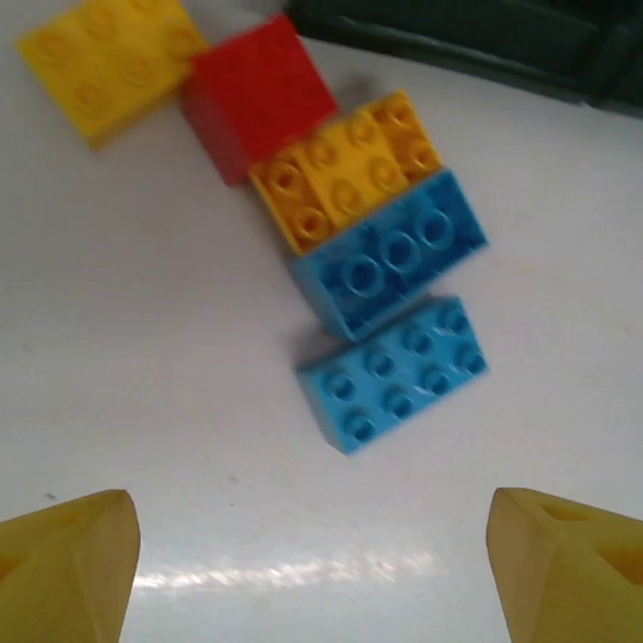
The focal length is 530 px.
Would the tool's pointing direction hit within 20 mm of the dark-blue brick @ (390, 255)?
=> no
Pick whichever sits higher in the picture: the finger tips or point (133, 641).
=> the finger tips
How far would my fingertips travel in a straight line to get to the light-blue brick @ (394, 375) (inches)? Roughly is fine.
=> 4
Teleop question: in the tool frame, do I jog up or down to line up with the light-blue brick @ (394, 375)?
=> down
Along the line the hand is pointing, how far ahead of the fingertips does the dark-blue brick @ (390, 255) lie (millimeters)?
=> 104
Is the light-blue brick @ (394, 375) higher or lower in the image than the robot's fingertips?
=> higher
